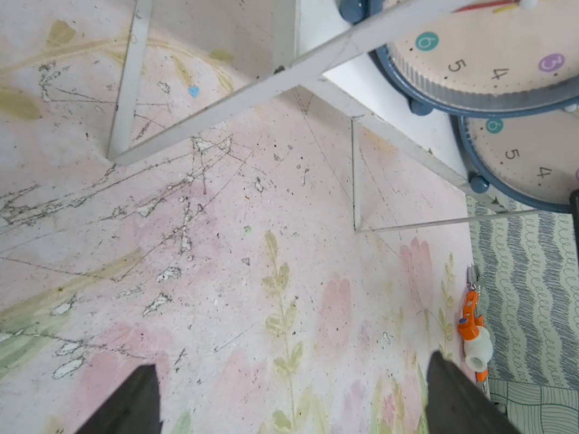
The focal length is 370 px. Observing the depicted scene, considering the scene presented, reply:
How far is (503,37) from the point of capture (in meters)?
0.152

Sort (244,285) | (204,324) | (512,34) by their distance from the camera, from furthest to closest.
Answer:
(244,285) > (204,324) > (512,34)

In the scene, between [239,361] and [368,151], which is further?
[368,151]

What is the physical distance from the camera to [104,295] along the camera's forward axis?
22.8 centimetres

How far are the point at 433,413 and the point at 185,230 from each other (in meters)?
0.209

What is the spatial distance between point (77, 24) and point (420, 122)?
22.3 centimetres

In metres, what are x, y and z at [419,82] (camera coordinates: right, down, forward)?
(0.065, -0.063, 0.176)

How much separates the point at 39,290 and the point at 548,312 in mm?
809

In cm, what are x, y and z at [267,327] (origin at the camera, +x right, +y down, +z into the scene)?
(-1.8, 8.5, 32.0)

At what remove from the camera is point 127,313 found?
0.778 ft

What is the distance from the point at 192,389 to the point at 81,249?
0.116m

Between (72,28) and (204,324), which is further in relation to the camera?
(204,324)

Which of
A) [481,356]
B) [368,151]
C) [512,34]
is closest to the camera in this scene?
[512,34]

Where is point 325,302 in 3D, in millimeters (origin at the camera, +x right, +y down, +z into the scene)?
(37, 78, 380)

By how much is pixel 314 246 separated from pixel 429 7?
29.3cm

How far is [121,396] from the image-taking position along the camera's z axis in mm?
86

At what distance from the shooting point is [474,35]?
0.505 feet

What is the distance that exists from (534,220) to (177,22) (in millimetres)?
754

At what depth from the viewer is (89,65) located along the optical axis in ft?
0.761

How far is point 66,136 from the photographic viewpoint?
0.719 ft

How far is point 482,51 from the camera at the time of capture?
16.1cm

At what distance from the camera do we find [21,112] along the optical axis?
20.3cm

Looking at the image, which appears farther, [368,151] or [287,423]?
[368,151]
